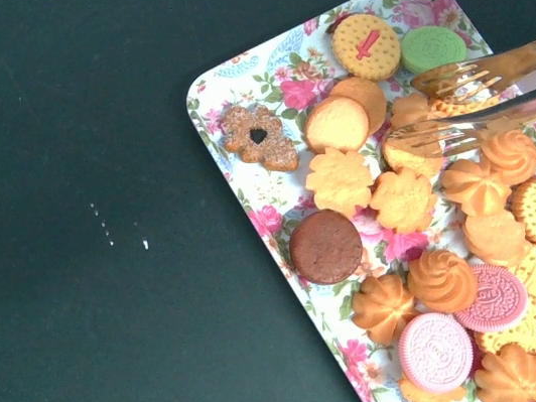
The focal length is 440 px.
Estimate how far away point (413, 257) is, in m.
0.285
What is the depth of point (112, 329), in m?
0.258
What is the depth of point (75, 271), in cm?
26.2
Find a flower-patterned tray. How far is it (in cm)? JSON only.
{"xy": [225, 139], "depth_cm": 28.2}
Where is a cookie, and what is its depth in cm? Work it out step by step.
Pixel: (442, 280)
Opposite edges: (407, 281), (477, 281)
Size in pixels = 477 - 407 = 70 px
Actual size: about 4.0 cm
Depth = focal length * actual size / size in pixels = 440 * 4.0 / 70 = 25.1 cm
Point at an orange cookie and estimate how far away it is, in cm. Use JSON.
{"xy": [414, 111], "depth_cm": 28.8}
